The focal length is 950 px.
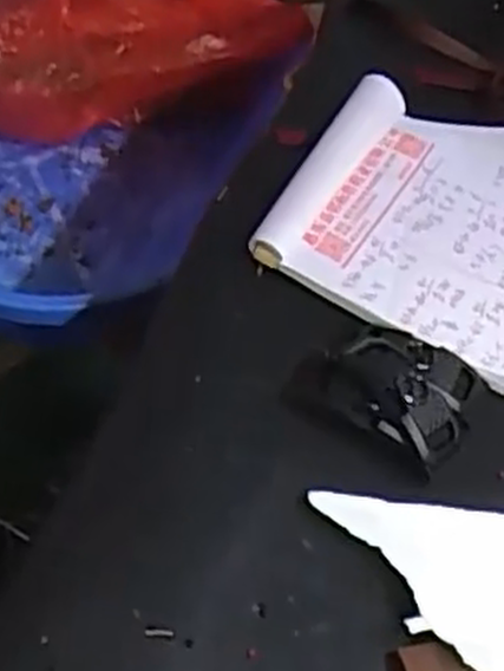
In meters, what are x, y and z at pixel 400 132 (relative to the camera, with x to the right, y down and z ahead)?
(0.076, -0.104, 0.493)

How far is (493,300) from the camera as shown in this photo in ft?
1.441

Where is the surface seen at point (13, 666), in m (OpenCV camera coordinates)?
(-0.082, 0.114, 0.324)

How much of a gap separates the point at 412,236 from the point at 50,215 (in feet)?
1.449

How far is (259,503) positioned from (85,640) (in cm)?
8.4

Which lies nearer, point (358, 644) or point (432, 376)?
point (358, 644)

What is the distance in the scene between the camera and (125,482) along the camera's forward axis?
0.376 m

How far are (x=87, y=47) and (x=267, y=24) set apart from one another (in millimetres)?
187

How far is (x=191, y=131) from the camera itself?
85.7 centimetres

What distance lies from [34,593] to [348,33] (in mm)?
391

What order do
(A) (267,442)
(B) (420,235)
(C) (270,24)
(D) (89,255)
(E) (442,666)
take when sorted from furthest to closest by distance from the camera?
(D) (89,255), (C) (270,24), (B) (420,235), (A) (267,442), (E) (442,666)

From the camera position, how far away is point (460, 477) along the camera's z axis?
0.386m

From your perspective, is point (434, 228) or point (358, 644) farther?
point (434, 228)

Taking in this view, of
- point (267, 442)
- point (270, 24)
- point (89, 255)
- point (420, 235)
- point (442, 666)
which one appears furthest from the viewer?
point (89, 255)

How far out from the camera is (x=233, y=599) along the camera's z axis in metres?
0.351

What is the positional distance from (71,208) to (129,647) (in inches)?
21.64

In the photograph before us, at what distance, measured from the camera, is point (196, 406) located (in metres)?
0.402

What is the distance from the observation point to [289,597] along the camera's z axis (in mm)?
354

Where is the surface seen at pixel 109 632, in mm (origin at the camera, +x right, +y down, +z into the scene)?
(-51, 105, 336)

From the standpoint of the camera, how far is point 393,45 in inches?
21.85

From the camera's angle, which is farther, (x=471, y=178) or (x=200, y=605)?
(x=471, y=178)

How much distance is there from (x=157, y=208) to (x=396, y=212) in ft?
1.370

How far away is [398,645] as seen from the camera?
0.344 metres
